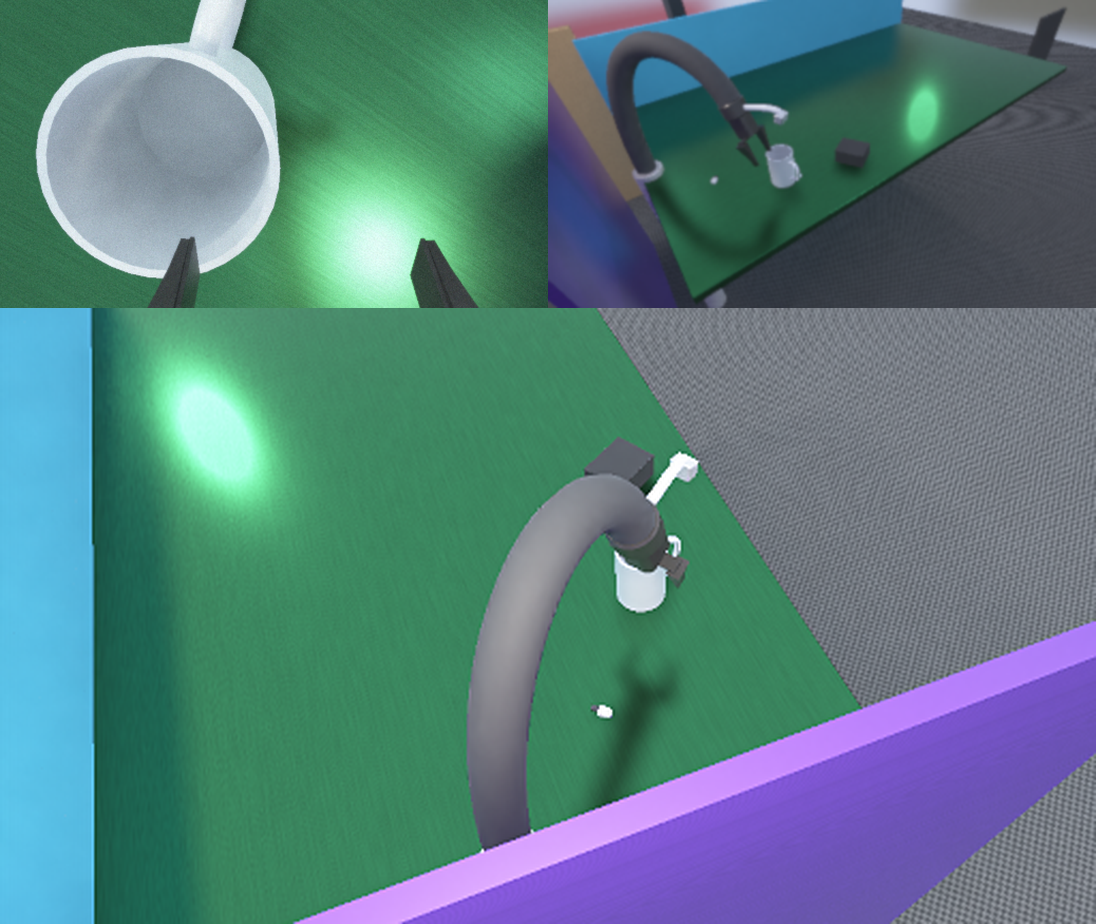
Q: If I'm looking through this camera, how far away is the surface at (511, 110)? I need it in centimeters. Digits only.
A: 24.2
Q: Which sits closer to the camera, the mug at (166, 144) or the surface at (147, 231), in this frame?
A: surface at (147, 231)
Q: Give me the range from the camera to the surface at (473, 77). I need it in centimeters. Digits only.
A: 23.7
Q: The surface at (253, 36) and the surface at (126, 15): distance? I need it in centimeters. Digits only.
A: 6.5
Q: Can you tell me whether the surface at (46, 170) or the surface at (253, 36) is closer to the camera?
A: surface at (46, 170)
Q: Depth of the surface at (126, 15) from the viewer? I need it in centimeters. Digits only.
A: 22.7
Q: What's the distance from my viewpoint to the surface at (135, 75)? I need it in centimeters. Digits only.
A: 20.1
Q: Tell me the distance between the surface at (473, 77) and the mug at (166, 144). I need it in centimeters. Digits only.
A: 17.0
